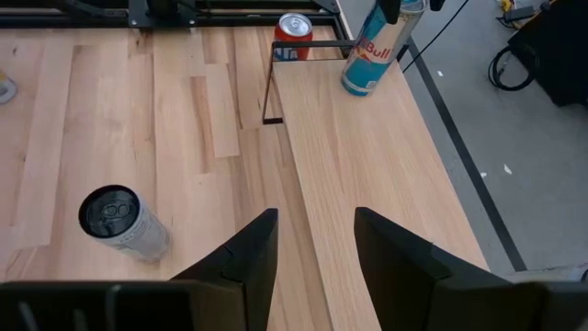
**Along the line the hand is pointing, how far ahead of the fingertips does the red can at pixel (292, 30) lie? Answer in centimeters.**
43.7 cm in the pointing direction.

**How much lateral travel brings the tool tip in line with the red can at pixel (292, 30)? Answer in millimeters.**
I'd say 11 mm left.

